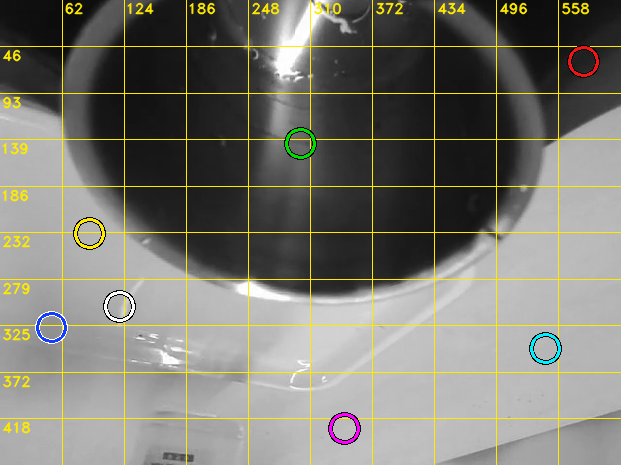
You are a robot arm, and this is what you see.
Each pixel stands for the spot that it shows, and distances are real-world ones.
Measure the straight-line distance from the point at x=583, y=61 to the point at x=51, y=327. 0.301 m
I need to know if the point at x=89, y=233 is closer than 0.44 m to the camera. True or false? true
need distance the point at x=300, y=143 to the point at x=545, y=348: 0.255 m
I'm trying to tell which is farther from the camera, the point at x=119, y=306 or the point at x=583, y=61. the point at x=119, y=306
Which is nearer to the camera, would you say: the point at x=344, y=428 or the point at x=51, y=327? the point at x=51, y=327
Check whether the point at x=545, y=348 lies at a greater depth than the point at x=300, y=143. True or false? true
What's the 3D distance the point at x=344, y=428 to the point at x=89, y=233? 0.325 m
